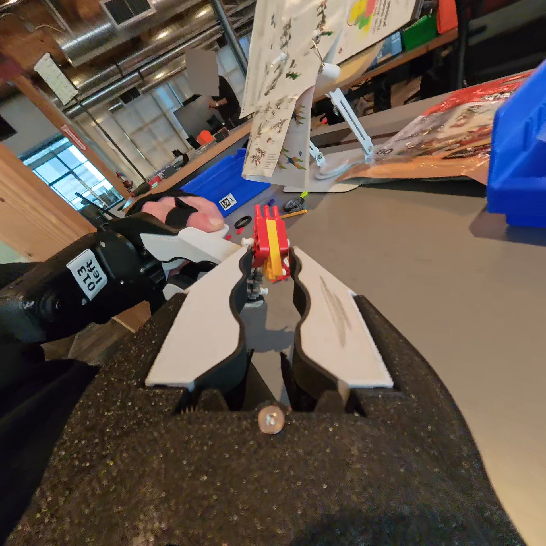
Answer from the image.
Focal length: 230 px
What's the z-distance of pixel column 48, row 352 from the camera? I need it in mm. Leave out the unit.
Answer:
2174
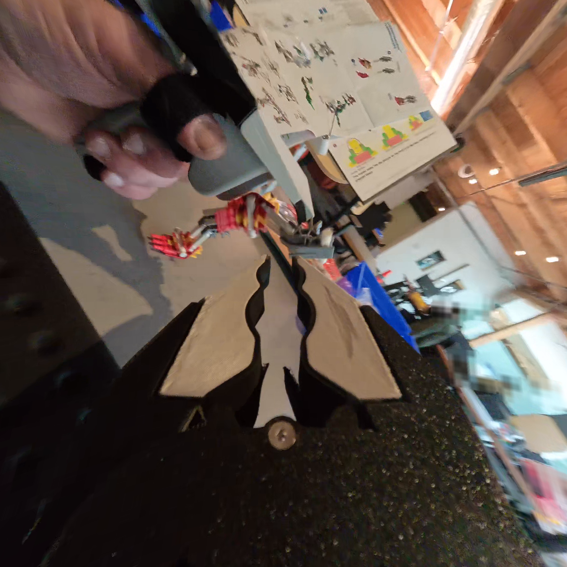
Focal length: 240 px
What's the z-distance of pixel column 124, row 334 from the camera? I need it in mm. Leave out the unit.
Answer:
169
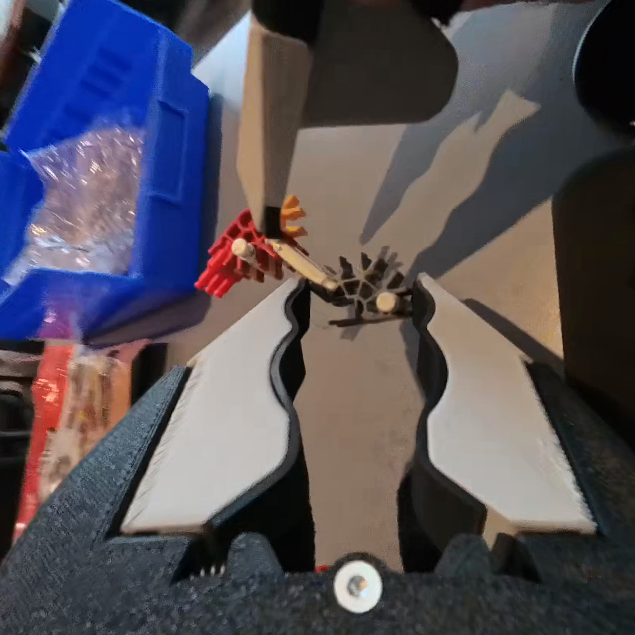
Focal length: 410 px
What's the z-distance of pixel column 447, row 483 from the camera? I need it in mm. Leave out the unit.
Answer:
65
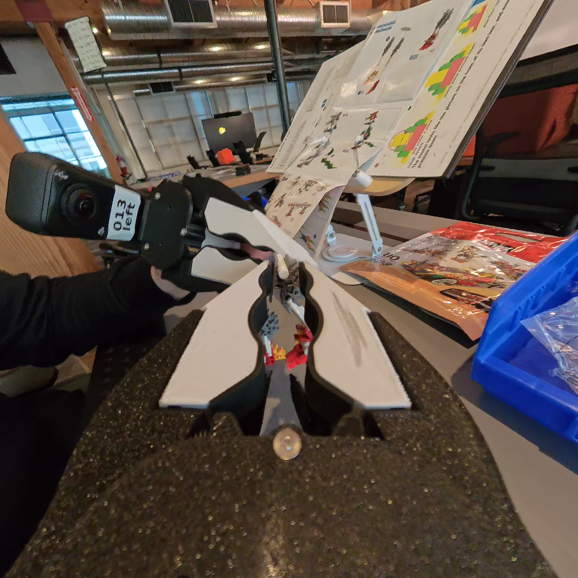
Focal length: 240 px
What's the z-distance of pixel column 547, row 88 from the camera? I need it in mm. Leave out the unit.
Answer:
864
